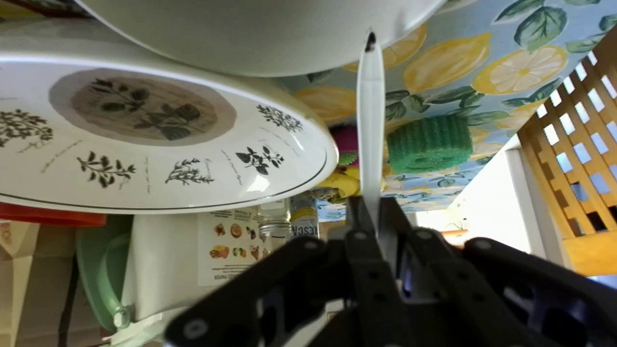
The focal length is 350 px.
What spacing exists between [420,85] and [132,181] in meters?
0.32

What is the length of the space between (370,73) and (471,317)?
9.8cm

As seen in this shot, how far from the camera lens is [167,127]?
343 mm

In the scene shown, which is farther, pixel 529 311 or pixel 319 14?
pixel 319 14

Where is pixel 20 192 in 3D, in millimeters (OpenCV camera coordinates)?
(-270, 17, 330)

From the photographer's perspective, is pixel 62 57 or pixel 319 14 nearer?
pixel 62 57

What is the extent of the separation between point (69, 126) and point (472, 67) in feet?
1.17

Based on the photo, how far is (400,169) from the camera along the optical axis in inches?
16.61

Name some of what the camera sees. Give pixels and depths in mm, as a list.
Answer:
- small white bowl [261, 33]: 170 mm
- white plastic knife [371, 110]: 150 mm
- chair [578, 144]: 645 mm

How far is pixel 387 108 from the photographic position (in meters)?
0.36

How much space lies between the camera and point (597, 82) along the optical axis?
57.0cm

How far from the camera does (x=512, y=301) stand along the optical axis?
0.358 ft

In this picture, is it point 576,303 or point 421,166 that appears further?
point 421,166

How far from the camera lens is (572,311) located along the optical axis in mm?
97

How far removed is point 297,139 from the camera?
0.31 m

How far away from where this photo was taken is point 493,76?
314mm

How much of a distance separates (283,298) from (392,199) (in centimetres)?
7.5

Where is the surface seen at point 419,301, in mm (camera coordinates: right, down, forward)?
(29, 34, 95)
